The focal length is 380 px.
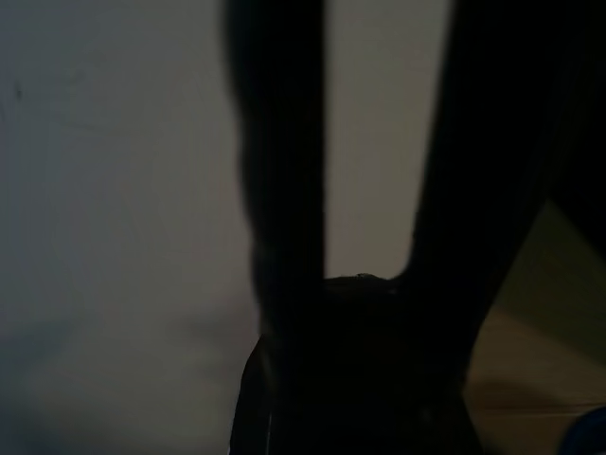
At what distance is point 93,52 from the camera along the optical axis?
0.596 feet

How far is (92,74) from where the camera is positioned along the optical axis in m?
0.187

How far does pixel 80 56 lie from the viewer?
18.3 centimetres

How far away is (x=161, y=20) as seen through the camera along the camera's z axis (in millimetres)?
175
